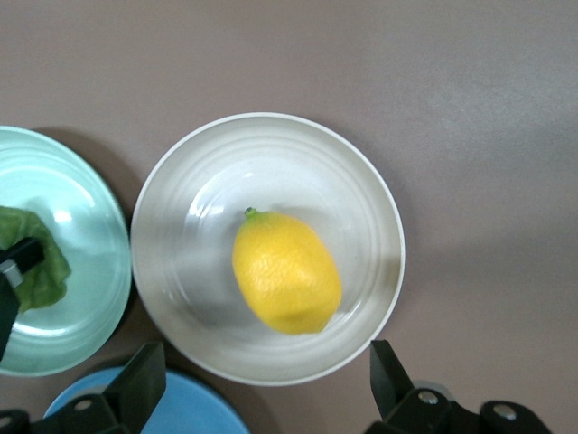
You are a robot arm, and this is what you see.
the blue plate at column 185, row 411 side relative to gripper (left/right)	left
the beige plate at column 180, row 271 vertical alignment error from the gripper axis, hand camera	0.5 cm up
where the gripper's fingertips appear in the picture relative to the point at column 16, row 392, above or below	above
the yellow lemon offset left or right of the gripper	0.9 cm to the right
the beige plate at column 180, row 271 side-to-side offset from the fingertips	7.6 cm to the left
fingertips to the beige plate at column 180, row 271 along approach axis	11.4 cm
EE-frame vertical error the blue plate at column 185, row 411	11.4 cm down
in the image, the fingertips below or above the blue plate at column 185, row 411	above
